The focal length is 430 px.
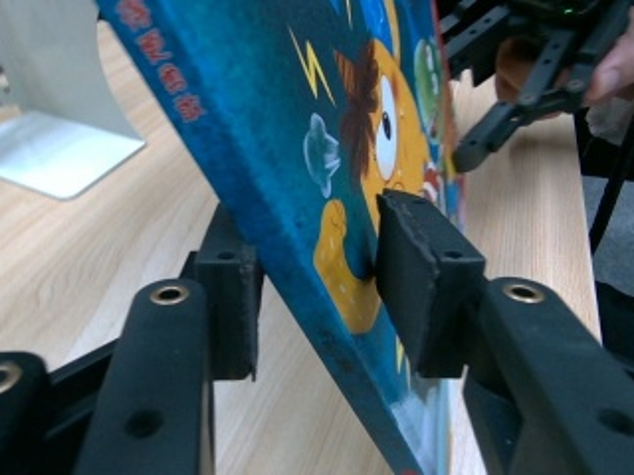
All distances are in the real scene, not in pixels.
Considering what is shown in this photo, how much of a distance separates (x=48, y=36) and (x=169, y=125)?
10.8 centimetres

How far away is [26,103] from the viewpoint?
1.212 ft

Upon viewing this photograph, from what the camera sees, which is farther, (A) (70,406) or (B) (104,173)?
(B) (104,173)

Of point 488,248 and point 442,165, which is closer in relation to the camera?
point 442,165

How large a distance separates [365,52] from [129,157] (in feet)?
0.84

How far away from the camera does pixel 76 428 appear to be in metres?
0.06

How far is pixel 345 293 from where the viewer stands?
0.298 feet

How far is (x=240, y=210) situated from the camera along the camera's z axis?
0.07 m

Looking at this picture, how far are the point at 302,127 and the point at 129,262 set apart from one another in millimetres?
198

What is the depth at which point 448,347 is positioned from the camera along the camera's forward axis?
8.6 centimetres

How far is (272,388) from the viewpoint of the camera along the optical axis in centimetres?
19.5

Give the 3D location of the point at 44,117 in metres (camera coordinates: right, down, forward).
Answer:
(-0.242, -0.107, 0.366)

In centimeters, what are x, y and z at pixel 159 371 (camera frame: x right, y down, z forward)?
(-2.1, 1.8, 5.7)

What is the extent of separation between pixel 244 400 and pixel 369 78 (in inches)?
5.66

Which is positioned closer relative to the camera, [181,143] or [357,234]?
[357,234]

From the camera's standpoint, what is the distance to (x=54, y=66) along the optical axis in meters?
0.33

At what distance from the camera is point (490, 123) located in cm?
23.6

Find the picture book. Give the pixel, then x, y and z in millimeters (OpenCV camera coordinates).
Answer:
(308, 149), at (-2, -17, 85)
